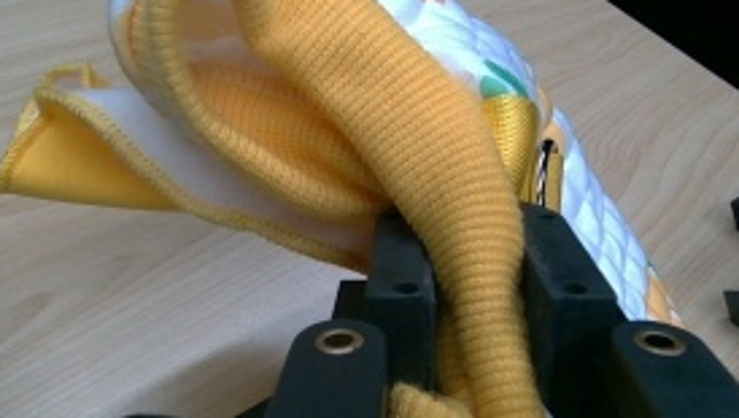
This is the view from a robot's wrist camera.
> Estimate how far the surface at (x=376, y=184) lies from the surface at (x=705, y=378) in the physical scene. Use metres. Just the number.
0.061
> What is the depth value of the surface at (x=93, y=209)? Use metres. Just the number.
0.285
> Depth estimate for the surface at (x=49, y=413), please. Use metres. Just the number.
0.225
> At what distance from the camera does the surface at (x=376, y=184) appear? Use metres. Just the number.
0.105
